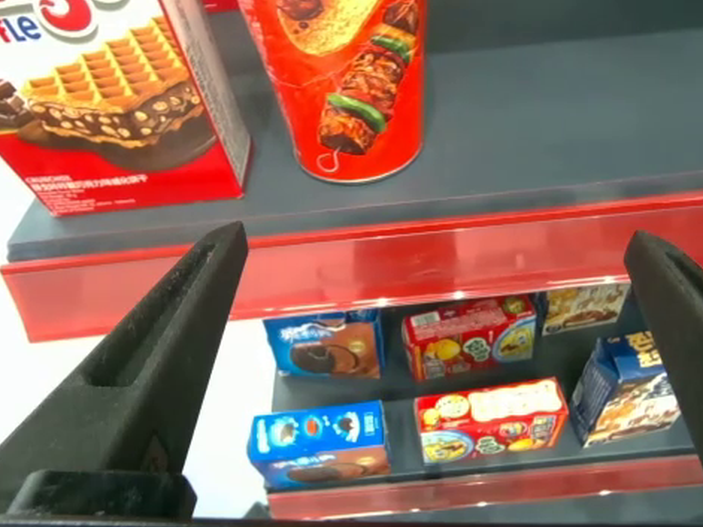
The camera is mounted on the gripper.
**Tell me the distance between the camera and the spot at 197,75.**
19.5 centimeters

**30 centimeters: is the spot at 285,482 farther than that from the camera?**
Yes

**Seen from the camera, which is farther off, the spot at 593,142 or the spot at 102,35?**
The spot at 593,142

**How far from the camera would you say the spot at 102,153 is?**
21.9 centimeters

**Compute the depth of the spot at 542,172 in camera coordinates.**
21.6 centimeters

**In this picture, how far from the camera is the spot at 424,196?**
21.7 centimeters

